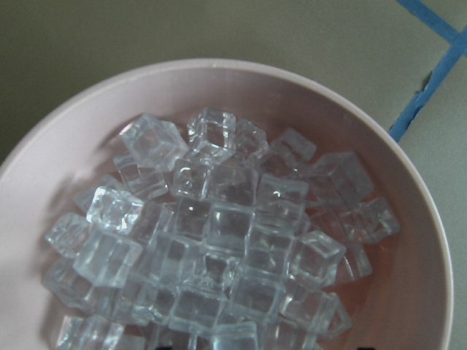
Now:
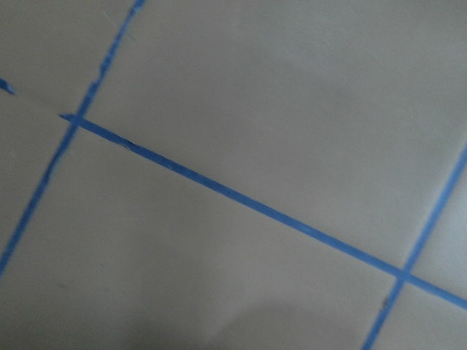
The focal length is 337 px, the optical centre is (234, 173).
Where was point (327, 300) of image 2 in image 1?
[332, 49]
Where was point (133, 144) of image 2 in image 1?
out of view
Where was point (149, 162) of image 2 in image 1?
out of view
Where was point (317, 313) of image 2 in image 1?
[313, 68]
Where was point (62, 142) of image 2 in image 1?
out of view
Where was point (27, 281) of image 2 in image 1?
out of view
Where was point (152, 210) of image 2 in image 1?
out of view
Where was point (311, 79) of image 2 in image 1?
out of view
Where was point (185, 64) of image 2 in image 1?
out of view
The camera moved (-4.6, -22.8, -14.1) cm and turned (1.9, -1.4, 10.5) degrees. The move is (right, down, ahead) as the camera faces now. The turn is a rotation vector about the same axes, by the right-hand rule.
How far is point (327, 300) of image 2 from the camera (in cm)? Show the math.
In image 1: (332, 49)
Lens distortion: small
With the camera's turn undone = (332, 49) rotated by (-1.9, 1.4, -10.5) degrees = (317, 44)
Parallax in y = 44 - 300 = -256 px
Pixels from centre = 44 - 173 = -129 px
Depth = (focal length · move down - pixels from centre · move ahead) / parallax = (337 · (-22.8) - (-129) · (-14.1)) / (-256) = (-7683.6 - 1818.9) / (-256) = -9502.5 / (-256) = 37.1 cm
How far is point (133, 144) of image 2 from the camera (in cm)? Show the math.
In image 1: out of view, so can't triangulate
Depth by eye ≈ 36.8 cm
